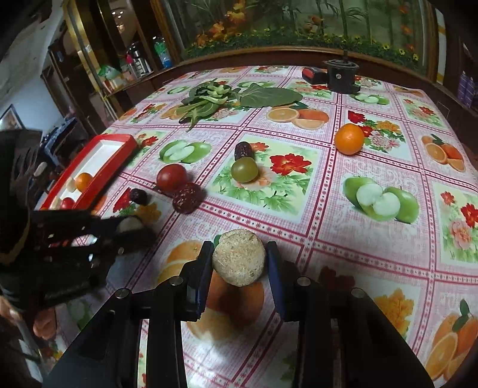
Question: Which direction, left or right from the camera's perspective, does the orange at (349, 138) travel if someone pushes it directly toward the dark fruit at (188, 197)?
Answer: Left.

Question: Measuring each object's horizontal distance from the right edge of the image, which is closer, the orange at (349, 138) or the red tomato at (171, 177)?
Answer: The orange.

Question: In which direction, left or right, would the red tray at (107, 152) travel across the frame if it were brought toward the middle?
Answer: Right.

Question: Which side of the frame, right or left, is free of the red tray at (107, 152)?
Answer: Right.

